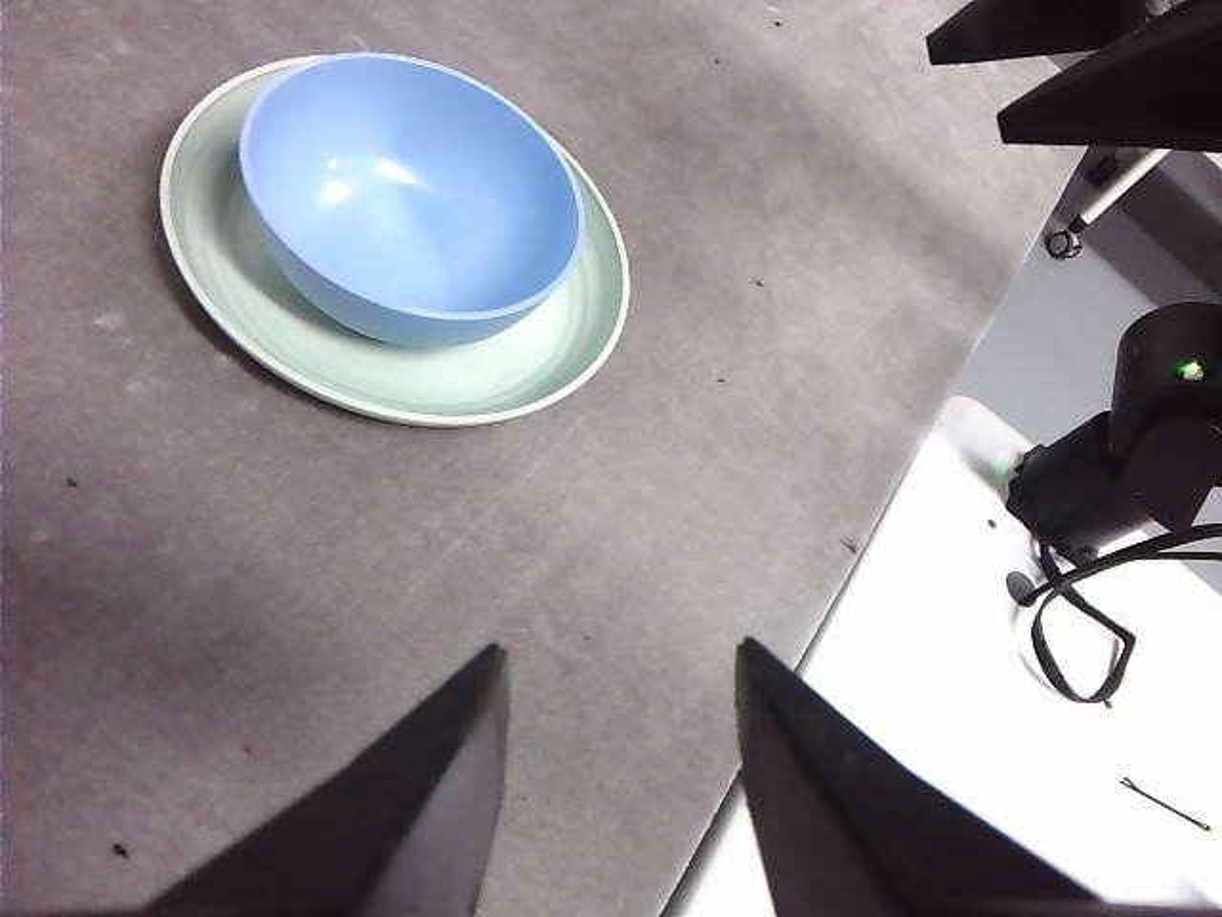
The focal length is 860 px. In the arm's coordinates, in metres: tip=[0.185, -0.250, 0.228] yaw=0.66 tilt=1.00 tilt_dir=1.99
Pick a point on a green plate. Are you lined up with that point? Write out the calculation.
Green plate: at (520, 371)
Spot straight below the gripper: (410, 888)
Gap right in the image ≈ 0.019 m
Gap up in the image ≈ 0.211 m
Image right, in the arm's axes = (cos(yaw), sin(yaw)) = (cos(0.66), sin(0.66)) = (0.790, 0.613)
Image up, in the arm's axes = (-sin(yaw), cos(yaw)) = (-0.613, 0.790)
Move = gap right · image right + gap up · image up = 0.019 · (0.790, 0.613) + 0.211 · (-0.613, 0.790) = (-0.114, 0.178) m
Goal = tip + move = (0.185, -0.250) + (-0.114, 0.178) = (0.071, -0.072) m
Length of the move = √((-0.114)² + 0.178²) = 0.211 m
Lined up (within 0.02 m)? 0.211 ≥ 0.02, so no
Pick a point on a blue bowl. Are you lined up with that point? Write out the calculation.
Blue bowl: at (417, 205)
Spot straight below the gripper: (410, 888)
Gap right in the image ≈ -0.040 m
Gap up in the image ≈ 0.285 m
Image right, in the arm's axes = (cos(yaw), sin(yaw)) = (cos(0.66), sin(0.66)) = (0.790, 0.613)
Image up, in the arm's axes = (-sin(yaw), cos(yaw)) = (-0.613, 0.790)
Move = gap right · image right + gap up · image up = -0.040 · (0.790, 0.613) + 0.285 · (-0.613, 0.790) = (-0.206, 0.201) m
Goal = tip + move = (0.185, -0.250) + (-0.206, 0.201) = (-0.021, -0.049) m
Length of the move = √((-0.206)² + 0.201²) = 0.288 m
Lined up (within 0.02 m)? 0.288 ≥ 0.02, so no
